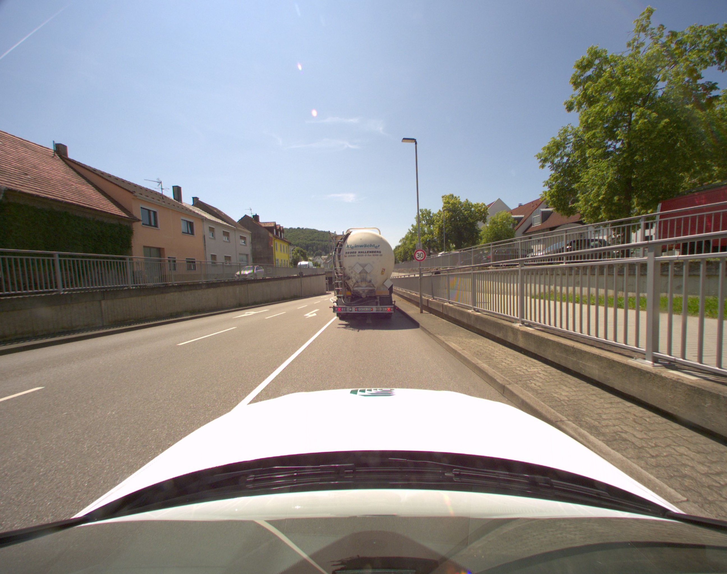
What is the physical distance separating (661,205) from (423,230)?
29.8m

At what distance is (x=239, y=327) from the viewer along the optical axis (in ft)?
34.5

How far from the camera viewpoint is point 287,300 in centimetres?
3043

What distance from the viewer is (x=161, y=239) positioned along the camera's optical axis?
22288 mm

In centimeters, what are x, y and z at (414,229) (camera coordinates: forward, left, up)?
(4208, -714, 852)

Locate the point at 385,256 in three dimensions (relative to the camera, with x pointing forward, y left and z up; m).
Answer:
(10.45, -0.65, 1.12)

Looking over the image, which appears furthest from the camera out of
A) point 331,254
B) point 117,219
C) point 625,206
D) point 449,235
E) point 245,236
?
point 245,236

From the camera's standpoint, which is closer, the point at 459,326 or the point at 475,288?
the point at 475,288

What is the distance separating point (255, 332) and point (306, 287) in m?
33.7

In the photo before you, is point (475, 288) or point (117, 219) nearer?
point (475, 288)

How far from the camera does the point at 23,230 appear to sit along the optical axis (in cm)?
1277

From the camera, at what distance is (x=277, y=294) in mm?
28828

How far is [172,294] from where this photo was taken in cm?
1353

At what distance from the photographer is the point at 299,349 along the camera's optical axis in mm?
6582

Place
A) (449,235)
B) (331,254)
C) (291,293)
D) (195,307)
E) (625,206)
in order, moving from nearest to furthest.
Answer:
(331,254) → (625,206) → (195,307) → (449,235) → (291,293)

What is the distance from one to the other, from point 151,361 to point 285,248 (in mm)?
57231

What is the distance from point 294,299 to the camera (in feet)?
107

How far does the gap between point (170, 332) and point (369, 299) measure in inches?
281

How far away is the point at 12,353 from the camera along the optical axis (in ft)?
21.4

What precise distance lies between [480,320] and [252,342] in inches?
243

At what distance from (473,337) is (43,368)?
9.12 metres

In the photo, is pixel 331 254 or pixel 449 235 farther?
pixel 449 235

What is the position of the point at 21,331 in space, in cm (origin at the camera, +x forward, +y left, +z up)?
(760, 971, -127)
